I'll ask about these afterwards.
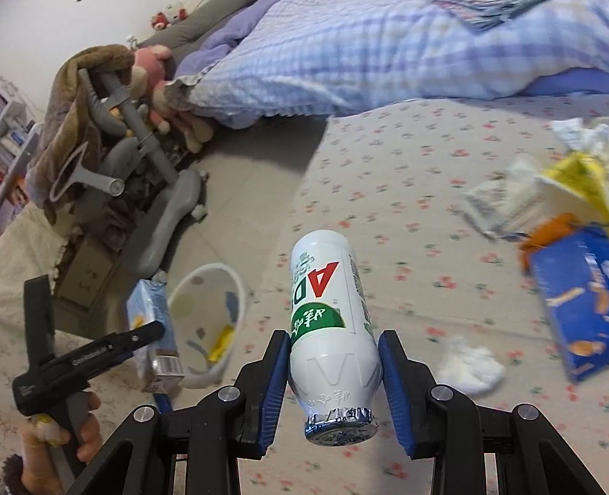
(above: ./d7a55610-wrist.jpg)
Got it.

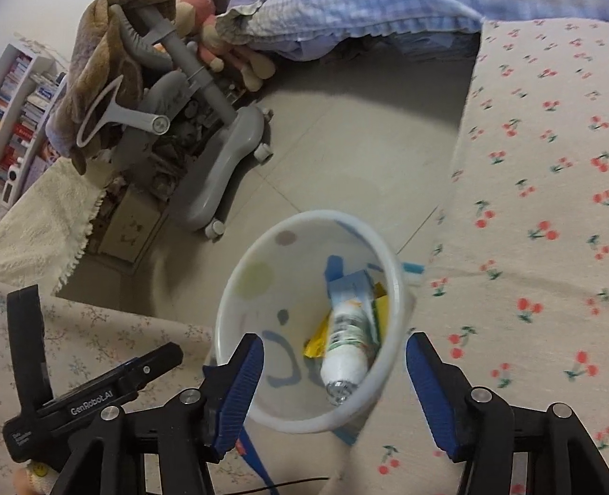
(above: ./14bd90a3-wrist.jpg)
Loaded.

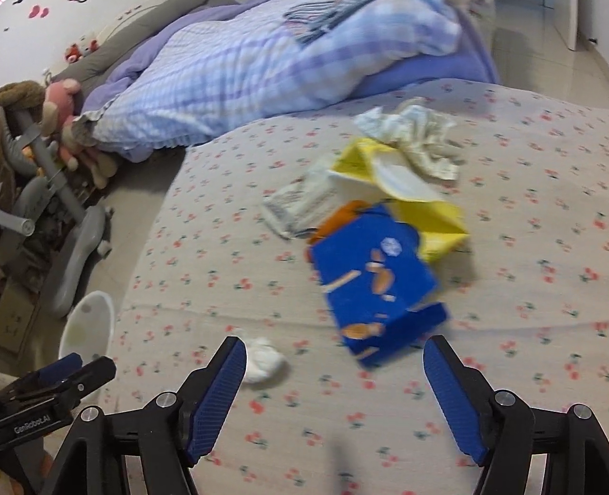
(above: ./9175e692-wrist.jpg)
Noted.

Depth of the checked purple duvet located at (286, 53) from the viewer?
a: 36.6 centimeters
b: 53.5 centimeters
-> a
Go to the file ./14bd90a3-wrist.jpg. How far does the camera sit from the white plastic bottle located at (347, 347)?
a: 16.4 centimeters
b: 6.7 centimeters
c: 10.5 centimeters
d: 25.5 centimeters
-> d
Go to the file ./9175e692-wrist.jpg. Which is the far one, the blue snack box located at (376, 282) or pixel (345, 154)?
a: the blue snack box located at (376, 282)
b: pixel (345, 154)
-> b
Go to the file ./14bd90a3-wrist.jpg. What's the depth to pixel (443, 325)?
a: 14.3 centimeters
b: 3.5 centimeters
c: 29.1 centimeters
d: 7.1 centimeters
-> a
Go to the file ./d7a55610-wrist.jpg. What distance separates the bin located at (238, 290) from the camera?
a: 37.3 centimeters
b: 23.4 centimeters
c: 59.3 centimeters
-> a
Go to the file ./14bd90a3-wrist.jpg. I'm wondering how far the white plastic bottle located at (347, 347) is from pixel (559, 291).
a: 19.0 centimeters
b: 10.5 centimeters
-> a
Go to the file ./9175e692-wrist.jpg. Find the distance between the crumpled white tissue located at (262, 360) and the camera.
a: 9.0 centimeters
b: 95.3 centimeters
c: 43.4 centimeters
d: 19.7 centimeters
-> d
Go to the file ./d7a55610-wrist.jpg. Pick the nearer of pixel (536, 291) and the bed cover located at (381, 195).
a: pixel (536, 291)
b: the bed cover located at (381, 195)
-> a
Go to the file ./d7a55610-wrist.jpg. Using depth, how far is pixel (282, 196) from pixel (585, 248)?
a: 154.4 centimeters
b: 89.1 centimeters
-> b
